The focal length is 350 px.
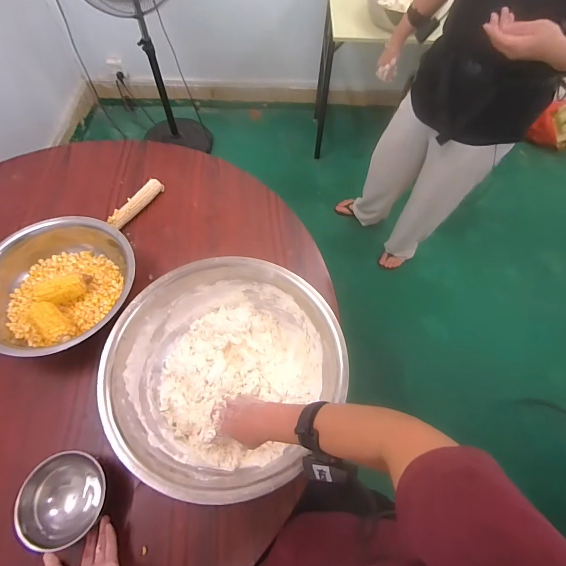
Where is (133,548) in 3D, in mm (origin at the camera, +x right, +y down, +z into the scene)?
(-253, 450, 589)

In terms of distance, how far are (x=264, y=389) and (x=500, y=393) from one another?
3.807 feet

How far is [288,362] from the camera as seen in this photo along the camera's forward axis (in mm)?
719

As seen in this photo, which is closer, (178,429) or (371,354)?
(178,429)

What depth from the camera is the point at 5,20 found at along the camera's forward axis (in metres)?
1.443

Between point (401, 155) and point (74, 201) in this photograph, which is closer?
point (74, 201)

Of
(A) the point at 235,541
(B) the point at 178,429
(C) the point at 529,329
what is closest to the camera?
(A) the point at 235,541

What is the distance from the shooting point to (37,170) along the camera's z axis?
1001 mm

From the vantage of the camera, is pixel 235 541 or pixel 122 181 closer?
pixel 235 541

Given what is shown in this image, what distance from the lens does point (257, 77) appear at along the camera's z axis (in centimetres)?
212.2

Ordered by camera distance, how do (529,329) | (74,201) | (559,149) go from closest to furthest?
1. (74,201)
2. (529,329)
3. (559,149)

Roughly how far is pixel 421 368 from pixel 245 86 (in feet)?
6.254

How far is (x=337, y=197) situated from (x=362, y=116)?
16.74 inches

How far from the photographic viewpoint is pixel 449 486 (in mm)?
268

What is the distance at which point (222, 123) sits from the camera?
2225 millimetres

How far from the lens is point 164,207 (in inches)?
36.77

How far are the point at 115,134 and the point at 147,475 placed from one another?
7.092 ft

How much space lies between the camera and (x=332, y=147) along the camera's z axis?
1.964 m

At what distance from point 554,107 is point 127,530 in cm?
277.4

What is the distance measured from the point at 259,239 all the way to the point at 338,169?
1.231 metres

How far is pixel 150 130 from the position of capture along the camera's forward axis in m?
2.135

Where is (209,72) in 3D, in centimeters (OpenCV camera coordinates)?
(-44.4, -127.2, 210.7)

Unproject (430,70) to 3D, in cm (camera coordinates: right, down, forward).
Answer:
(43.3, -62.4, 102.0)
